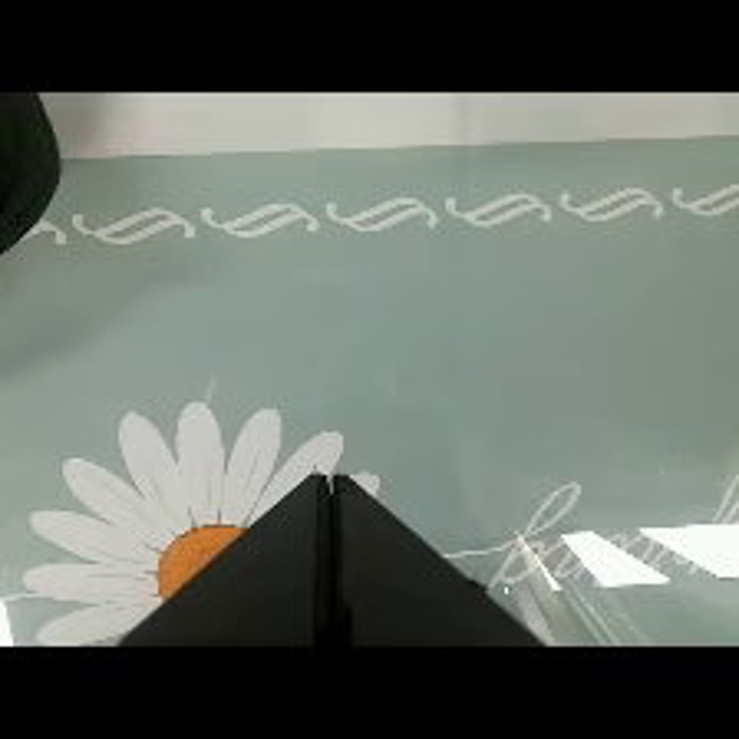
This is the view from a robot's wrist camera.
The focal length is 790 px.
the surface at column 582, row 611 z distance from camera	29 centimeters
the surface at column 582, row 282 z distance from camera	25 centimeters
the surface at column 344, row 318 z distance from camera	24 centimeters
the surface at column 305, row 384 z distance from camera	25 centimeters
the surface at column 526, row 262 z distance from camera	24 centimeters
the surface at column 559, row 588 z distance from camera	28 centimeters
